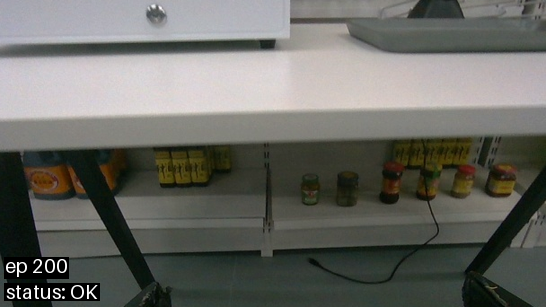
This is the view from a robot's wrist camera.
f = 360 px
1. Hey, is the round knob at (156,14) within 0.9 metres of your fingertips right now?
yep
